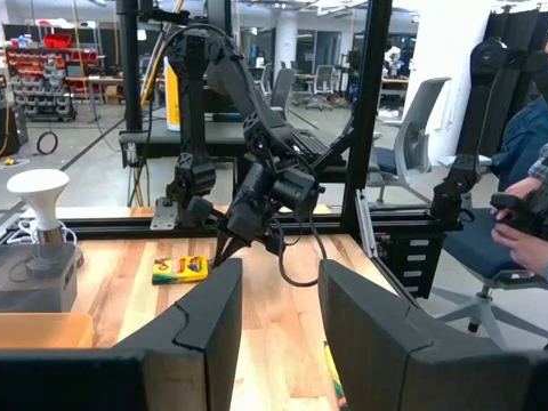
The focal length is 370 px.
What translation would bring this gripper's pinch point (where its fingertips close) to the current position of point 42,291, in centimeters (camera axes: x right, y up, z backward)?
(-32.7, -10.1, -38.3)

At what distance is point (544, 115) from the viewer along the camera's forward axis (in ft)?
5.176

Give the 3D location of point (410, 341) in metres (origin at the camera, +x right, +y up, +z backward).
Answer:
(0.022, -0.023, -0.062)

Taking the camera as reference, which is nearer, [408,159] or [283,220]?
[283,220]

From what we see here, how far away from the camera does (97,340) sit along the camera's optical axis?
485mm

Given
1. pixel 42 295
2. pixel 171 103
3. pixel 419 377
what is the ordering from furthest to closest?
pixel 171 103, pixel 42 295, pixel 419 377

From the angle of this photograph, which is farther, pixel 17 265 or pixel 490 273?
pixel 490 273

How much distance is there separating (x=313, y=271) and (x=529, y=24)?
4171 millimetres

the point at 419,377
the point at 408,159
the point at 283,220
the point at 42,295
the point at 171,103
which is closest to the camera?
the point at 419,377

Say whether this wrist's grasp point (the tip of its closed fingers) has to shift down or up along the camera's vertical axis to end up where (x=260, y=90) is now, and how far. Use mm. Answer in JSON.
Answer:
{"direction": "up", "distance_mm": 220}

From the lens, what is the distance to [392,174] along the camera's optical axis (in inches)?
104.60

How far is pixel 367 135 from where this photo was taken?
29.47 inches

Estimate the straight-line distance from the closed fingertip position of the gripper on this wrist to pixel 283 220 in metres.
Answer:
0.746

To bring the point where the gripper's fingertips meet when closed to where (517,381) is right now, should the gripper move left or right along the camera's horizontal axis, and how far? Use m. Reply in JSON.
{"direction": "right", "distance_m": 0.023}

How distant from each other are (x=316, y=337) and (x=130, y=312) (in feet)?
0.918

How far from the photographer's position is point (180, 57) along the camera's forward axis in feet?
2.133

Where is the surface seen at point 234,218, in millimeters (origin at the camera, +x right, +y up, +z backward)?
(-68, -22, -624)

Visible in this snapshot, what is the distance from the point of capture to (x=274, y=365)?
47.0 cm

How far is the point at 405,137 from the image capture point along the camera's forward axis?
247.0cm

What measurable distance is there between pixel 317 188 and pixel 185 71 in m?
0.320

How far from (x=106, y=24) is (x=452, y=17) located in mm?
3885

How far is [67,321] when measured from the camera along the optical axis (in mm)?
436

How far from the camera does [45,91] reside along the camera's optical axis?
451.1cm

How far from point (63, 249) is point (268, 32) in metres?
4.650

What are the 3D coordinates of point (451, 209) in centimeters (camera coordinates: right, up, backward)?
(39.8, -0.9, -86.1)

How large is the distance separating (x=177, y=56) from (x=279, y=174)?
0.286 m

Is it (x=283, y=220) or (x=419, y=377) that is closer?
(x=419, y=377)
